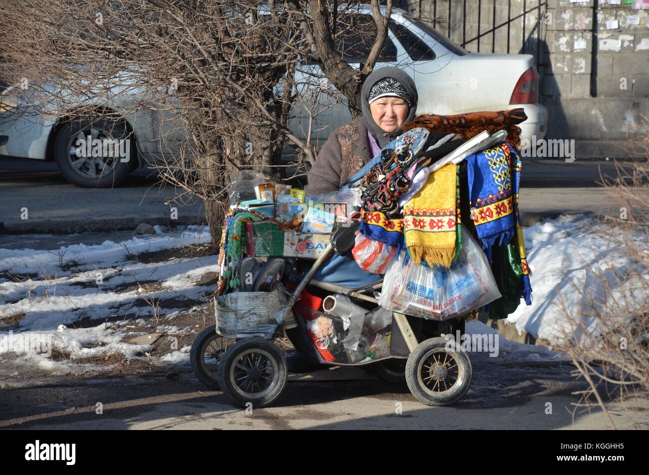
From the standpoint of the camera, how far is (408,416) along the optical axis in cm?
750

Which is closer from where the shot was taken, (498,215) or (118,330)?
(498,215)

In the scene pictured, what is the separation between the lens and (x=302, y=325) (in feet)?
25.9

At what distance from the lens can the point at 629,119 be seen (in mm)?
25125

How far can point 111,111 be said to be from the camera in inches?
547

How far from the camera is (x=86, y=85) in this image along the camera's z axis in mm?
11172

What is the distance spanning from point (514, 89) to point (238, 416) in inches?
415

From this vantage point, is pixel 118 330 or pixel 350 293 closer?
pixel 350 293

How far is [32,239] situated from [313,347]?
7.34m

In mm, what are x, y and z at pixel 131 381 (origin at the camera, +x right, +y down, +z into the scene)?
(-1104, 820, 8641)

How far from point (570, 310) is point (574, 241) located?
5.42 metres

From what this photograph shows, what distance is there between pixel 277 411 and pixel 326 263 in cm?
82

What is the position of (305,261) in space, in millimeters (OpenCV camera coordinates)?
(-103, 128, 8109)

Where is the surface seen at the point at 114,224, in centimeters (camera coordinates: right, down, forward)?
(-212, -14, 1530)

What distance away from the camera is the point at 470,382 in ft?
25.6

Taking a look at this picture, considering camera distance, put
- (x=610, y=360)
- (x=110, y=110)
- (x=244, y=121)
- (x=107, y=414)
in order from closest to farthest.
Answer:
1. (x=610, y=360)
2. (x=107, y=414)
3. (x=244, y=121)
4. (x=110, y=110)

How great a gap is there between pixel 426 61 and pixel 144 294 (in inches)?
220

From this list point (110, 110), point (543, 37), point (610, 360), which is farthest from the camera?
point (543, 37)

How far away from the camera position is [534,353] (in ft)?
32.8

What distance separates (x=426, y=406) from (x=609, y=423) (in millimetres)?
1115

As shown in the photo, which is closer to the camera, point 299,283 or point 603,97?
point 299,283

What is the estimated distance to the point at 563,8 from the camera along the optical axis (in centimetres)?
2464

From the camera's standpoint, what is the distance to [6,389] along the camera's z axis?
8.25 metres
